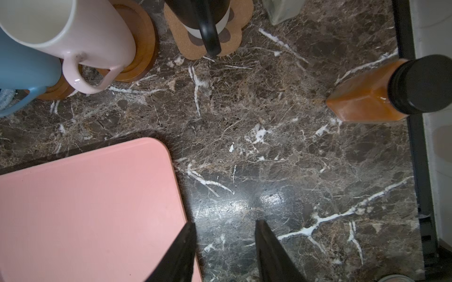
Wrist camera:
[INFO] gap fingertips the pink tray at pixel 85,207: 30.1 cm.
